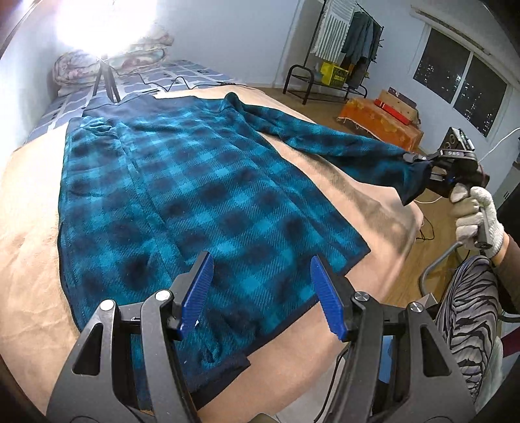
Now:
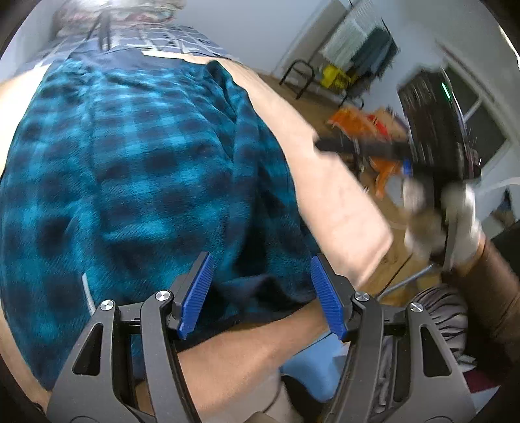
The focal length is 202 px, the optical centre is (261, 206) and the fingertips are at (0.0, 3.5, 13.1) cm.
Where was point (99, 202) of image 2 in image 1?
[173, 236]
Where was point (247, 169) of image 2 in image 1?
[286, 183]
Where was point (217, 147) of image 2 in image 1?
[256, 170]
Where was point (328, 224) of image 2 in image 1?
[363, 215]
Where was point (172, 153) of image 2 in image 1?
[221, 184]
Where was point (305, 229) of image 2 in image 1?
[345, 222]
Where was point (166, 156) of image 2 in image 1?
[217, 187]
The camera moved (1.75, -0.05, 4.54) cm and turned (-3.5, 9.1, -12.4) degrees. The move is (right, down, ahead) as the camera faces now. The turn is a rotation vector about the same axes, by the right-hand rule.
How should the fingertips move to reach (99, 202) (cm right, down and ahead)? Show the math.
In image 1: (173, 236)
Lens distortion: too large to triangulate
Depth by eye ≈ 14.4 cm
Right of the camera ≈ -15.2 cm
Down from the camera ≈ -0.4 cm
From the fingertips = (right, down, depth) − fingertips = (-15.2, -0.4, 14.4) − (0.0, 3.5, 13.1) = (-15.2, -3.9, 1.3) cm
Would closing now pinch that exact spot? no
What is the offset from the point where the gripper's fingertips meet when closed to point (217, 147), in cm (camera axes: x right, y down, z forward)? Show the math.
In image 1: (256, 170)
Lens distortion: too large to triangulate
Depth by eye ≈ 25.6 cm
Right of the camera ≈ -5.9 cm
Down from the camera ≈ -7.9 cm
From the fingertips = (right, down, depth) − fingertips = (-5.9, -7.9, 25.6) − (0.0, 3.5, 13.1) = (-5.9, -11.4, 12.5) cm
Would closing now pinch that exact spot? no
